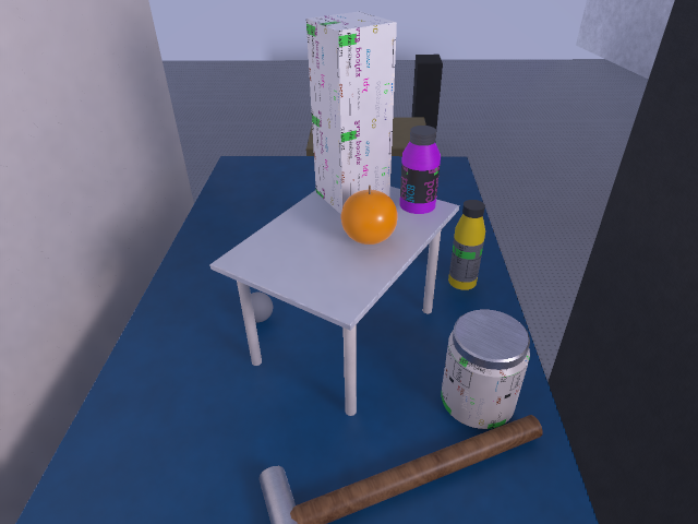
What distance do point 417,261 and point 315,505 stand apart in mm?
449

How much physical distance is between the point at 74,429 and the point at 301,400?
26.2 cm

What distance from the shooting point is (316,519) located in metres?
0.477

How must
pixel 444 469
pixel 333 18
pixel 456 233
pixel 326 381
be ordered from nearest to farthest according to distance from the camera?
pixel 444 469 < pixel 333 18 < pixel 326 381 < pixel 456 233

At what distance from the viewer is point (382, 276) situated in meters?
0.532

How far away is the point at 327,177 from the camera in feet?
2.075

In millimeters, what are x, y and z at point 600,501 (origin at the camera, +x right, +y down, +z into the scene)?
(622, 592, 1252)

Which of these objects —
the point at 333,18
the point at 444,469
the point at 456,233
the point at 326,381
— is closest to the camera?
the point at 444,469

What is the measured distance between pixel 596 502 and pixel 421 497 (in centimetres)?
100.8

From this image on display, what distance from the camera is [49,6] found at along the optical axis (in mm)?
691

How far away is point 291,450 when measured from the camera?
55.9cm

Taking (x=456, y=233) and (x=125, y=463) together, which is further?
(x=456, y=233)

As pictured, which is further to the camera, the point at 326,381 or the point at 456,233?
the point at 456,233

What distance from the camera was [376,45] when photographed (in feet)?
1.745

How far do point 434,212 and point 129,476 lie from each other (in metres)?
0.458

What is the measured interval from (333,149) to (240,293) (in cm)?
20.0

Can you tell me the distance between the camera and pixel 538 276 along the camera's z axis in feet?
6.846

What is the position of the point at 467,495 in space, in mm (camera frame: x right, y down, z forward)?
(121, 237, 515)

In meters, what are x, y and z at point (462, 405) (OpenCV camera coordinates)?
(0.127, 0.159, 0.561)

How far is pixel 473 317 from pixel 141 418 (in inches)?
15.90

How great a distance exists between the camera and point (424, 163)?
0.591 metres

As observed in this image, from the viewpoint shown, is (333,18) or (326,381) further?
(326,381)

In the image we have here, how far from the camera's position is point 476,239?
0.722 meters
